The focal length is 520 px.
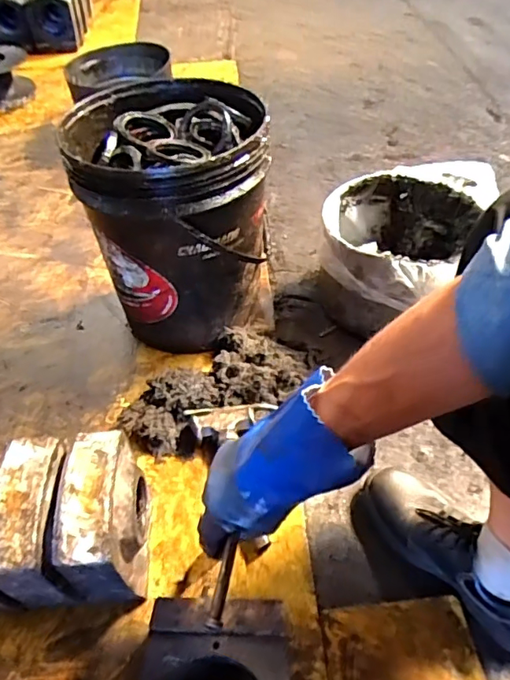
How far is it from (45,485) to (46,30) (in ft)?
7.498

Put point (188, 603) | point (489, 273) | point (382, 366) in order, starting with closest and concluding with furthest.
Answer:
point (489, 273), point (382, 366), point (188, 603)

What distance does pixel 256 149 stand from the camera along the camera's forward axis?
0.753 m

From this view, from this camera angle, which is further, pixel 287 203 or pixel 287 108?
pixel 287 108

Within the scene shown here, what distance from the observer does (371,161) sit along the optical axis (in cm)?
150.4

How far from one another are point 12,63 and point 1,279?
4.017ft

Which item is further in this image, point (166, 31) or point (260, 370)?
point (166, 31)

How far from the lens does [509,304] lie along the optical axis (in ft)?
1.083

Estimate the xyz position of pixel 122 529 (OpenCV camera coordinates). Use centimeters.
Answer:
(-15.0, 21.4, 59.1)

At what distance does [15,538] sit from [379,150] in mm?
1408

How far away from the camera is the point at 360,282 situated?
2.829 ft

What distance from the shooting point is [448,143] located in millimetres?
1566

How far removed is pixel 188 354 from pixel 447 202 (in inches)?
22.91

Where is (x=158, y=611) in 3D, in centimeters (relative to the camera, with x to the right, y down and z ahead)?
(-11.0, 31.1, 59.7)

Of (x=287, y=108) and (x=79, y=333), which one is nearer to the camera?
(x=79, y=333)

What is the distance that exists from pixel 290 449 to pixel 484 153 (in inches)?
56.28

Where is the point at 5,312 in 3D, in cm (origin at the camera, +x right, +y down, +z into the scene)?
(-50.5, -5.5, 105.9)

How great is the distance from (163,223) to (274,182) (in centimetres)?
75.3

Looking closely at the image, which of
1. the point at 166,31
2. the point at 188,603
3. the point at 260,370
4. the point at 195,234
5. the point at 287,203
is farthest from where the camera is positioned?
the point at 166,31

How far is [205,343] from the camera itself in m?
0.963

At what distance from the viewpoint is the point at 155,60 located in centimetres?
166.2

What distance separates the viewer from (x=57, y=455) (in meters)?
0.630

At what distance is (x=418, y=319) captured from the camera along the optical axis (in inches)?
15.49
